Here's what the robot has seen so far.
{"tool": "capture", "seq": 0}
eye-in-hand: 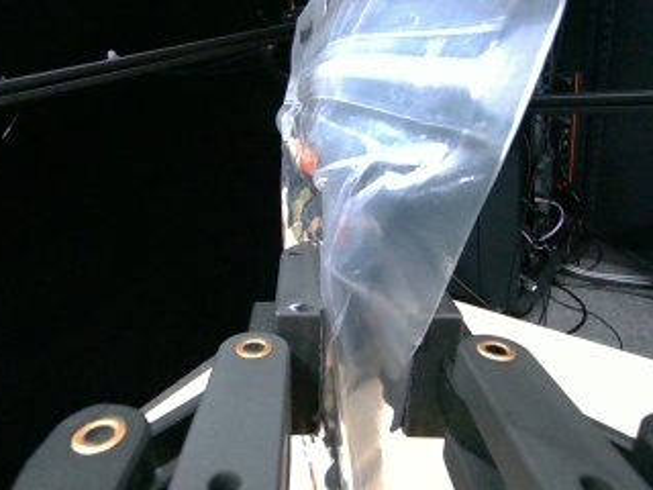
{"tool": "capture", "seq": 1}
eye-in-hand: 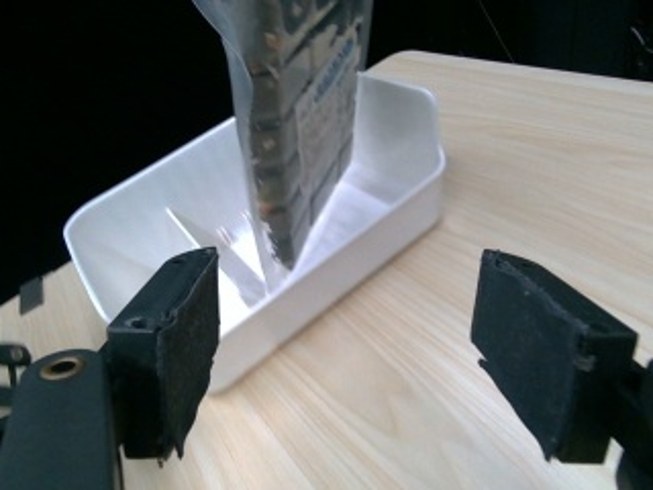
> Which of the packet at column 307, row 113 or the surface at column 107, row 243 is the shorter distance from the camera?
the packet at column 307, row 113
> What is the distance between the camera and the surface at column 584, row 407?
approx. 0.2 ft
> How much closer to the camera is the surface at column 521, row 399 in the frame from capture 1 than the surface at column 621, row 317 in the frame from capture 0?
4.5 ft
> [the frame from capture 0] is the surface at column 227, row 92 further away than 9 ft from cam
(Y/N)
N
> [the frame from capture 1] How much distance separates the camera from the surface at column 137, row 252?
approx. 1.1 ft
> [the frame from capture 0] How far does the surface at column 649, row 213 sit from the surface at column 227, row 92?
approx. 4.4 ft
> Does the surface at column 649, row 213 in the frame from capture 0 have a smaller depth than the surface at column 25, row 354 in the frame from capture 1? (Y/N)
N
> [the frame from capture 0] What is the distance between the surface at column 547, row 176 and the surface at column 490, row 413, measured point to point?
approx. 5.7 ft
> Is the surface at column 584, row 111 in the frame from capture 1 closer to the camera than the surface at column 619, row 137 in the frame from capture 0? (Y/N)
Y
